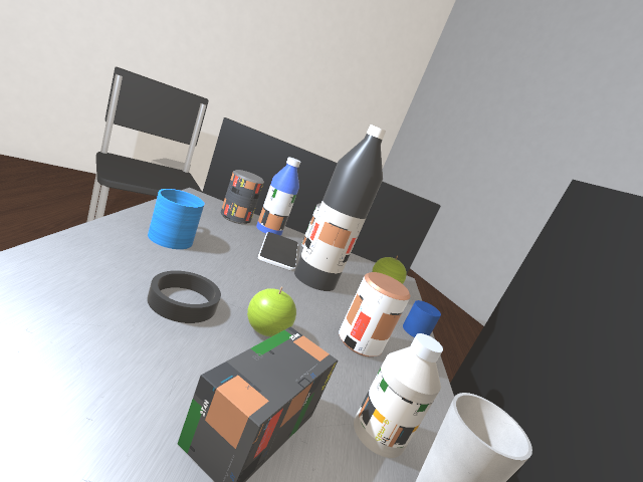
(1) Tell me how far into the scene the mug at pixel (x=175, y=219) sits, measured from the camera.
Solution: About 0.63 metres.
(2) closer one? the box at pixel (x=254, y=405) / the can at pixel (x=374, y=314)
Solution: The nearer one is the box.
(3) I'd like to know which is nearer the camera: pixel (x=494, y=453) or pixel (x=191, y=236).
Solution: Pixel (x=494, y=453) is closest.
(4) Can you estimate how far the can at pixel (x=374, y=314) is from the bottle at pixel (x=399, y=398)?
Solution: About 0.17 metres, straight-line.
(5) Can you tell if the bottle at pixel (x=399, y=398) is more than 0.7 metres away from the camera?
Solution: no
